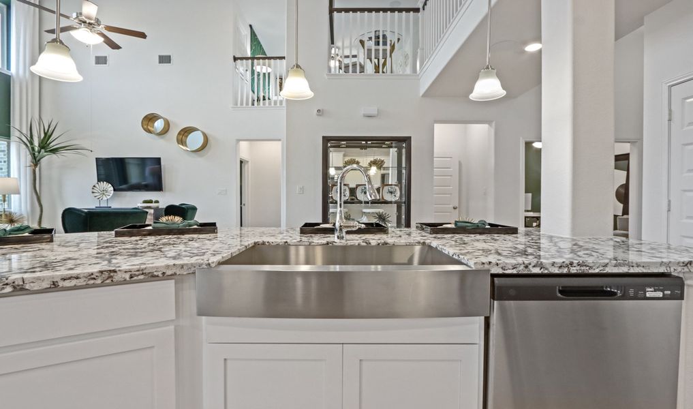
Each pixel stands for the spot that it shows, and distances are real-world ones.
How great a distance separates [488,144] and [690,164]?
2209 millimetres

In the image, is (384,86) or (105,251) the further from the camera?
(384,86)

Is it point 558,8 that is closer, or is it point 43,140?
point 558,8

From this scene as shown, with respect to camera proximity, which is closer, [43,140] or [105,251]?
[105,251]

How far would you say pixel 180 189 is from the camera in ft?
18.5

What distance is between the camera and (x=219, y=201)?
5.63 m

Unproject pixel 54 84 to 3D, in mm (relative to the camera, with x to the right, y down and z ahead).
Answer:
(-5370, -2197, 5602)

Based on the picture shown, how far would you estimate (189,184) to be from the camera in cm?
564

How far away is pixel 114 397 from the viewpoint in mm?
849

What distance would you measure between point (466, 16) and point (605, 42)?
1289 mm

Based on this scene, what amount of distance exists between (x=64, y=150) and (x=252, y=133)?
11.1 feet

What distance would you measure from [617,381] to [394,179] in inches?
135

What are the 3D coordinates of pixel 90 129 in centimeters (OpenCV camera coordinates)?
(-471, -139, 562)

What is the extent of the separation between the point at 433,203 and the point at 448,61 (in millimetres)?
1815

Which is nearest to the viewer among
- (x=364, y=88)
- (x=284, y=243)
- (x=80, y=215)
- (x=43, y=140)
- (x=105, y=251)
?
(x=105, y=251)

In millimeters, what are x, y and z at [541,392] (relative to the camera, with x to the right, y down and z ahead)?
(602, 580, 942)

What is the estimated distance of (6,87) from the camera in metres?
5.14

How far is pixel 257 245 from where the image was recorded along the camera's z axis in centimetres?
145

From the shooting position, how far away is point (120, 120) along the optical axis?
562cm

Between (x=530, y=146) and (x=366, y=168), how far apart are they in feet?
12.6

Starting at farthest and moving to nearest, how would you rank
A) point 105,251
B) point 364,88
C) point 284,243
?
1. point 364,88
2. point 284,243
3. point 105,251

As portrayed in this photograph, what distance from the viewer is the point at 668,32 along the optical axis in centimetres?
234

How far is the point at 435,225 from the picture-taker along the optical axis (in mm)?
1874
